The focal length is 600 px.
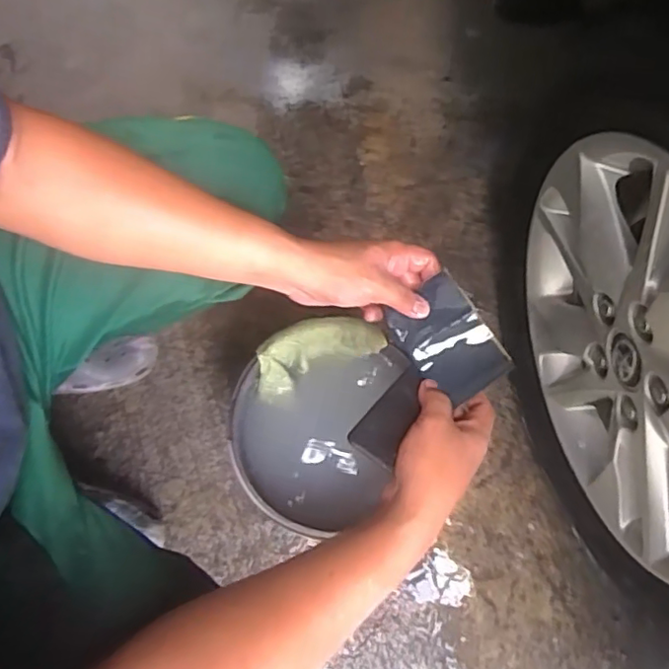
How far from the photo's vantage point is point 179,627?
1.249 feet

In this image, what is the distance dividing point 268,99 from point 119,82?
0.249m

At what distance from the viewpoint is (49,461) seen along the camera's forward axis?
0.486 metres

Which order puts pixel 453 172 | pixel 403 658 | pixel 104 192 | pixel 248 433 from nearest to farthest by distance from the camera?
pixel 104 192
pixel 248 433
pixel 403 658
pixel 453 172

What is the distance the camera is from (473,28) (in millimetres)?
1021

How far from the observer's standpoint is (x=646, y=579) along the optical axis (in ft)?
1.955

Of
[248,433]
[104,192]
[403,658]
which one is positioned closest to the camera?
[104,192]

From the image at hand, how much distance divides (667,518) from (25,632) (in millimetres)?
567

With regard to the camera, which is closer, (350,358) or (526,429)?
(350,358)

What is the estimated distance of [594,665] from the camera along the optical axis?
0.798 metres

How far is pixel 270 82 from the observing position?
1010 millimetres

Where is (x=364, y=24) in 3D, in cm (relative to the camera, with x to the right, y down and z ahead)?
(5.2, -53.1, 102.9)

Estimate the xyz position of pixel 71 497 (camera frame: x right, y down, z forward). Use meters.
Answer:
(-0.213, 0.132, 0.484)

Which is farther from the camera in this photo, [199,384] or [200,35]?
[200,35]

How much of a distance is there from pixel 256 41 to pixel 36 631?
939mm

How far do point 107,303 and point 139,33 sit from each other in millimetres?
712

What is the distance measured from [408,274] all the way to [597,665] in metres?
0.631

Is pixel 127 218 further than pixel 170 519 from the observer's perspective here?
No

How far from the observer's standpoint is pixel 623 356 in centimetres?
59.0

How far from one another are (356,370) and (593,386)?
26.8 centimetres

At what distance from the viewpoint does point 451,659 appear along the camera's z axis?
79.9cm

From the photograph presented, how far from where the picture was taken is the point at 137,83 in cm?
100.7

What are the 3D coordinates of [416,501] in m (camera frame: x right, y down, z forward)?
(0.061, 0.123, 0.435)
